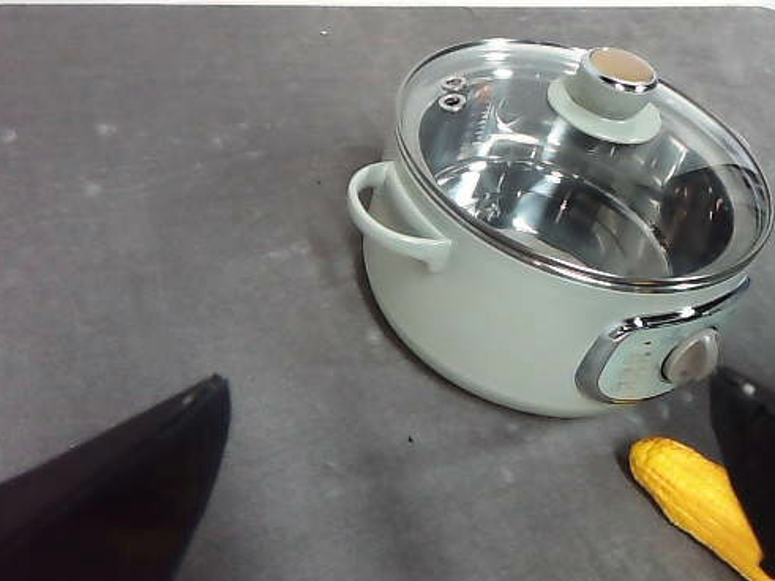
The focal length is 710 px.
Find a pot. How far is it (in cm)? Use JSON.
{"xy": [491, 329], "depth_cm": 39.3}
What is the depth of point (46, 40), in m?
0.617
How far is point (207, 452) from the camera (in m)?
0.120
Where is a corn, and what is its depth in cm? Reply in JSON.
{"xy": [696, 494], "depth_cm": 39.9}
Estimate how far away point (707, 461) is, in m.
0.420
